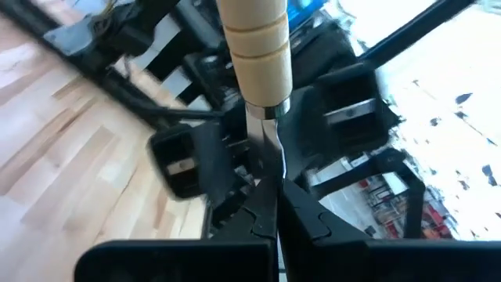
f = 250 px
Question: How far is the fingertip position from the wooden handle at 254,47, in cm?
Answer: 5.8 cm in a straight line.

